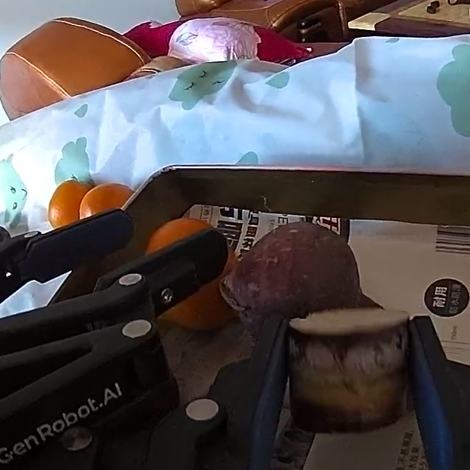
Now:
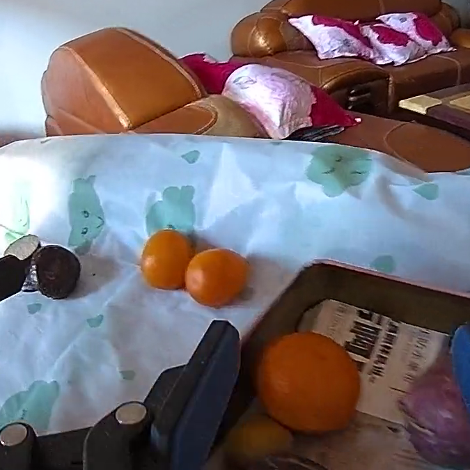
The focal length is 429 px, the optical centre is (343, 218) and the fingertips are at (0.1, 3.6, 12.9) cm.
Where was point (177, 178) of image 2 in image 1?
[72, 134]
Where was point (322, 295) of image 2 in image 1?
[185, 202]
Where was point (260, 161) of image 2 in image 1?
[135, 96]
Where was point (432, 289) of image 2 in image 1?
[269, 169]
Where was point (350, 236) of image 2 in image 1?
[211, 142]
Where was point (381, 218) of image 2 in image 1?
[236, 118]
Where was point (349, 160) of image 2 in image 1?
[214, 73]
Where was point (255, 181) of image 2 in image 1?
[130, 115]
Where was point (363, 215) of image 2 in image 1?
[219, 119]
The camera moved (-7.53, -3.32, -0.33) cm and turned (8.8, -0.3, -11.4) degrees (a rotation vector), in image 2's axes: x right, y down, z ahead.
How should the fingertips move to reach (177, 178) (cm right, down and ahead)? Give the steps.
Match in image 1: (72, 134)
Lens distortion: too large to triangulate
Depth by eye ≈ 29.3 cm
Right of the camera ≈ -12.1 cm
Down from the camera ≈ -2.9 cm
From the fingertips = (right, down, depth) - fingertips = (-12.1, -2.9, 29.3) - (0.1, 3.6, 12.9) = (-12.2, -6.5, 16.4) cm
Between the fingers? no
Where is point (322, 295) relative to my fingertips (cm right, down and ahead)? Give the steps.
Match in image 1: (185, 202)
Lens distortion: small
Corrected for the turn = (185, 202) rotated by (-8.8, 0.3, 11.4) degrees = (187, 237)
Shift in x = 187 - 322 = -135 px
Pixels from centre = 187 - 343 = -156 px
Depth = (focal length * move right - pixels from centre * move ahead) / shift = (429 * (-7.53) - (-156) * (-0.33)) / (-135) = (-3230.37 - 51.48) / (-135) = -3281.85 / (-135) = 24.3 cm
Right of the camera = (x - centre x) * depth / focal length = (322 - 343) * 24.3 / 429 = -1.2 cm
Down from the camera = (y - centre y) * depth / focal length = (295 - 218) * 24.3 / 429 = 4.4 cm
From the fingertips = (right, down, depth) - fingertips = (-1.2, 4.4, 24.3) - (0.1, 3.6, 12.9) = (-1.3, 0.8, 11.4) cm
Between the fingers? no
